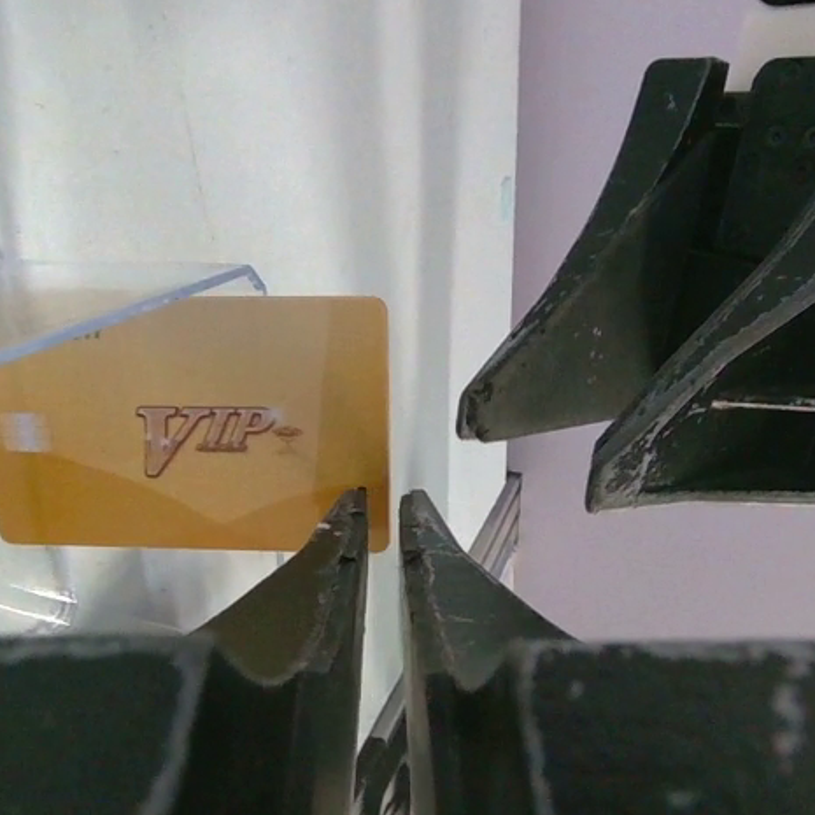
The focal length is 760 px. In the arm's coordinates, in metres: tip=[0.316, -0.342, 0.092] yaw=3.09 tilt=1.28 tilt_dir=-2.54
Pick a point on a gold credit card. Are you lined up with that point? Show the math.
Gold credit card: pixel (181, 432)
Where the gripper would land, going straight down: (289, 494)
Gap right in the picture ≈ -0.011 m
Gap up in the picture ≈ 0.014 m
Picture right, in the arm's axes = (cos(yaw), sin(yaw)) = (cos(3.09), sin(3.09)) = (-0.999, 0.052)
Picture up, in the arm's axes = (-sin(yaw), cos(yaw)) = (-0.052, -0.999)
Move = gap right × picture right + gap up × picture up = -0.011 × (-0.999, 0.052) + 0.014 × (-0.052, -0.999) = (0.010, -0.015) m
Target = tip + move = (0.316, -0.342) + (0.010, -0.015) = (0.326, -0.357) m
Length of the move = √(0.010² + (-0.015)²) = 0.018 m
Lined up (within 0.02 m)? 0.018 < 0.02, so yes
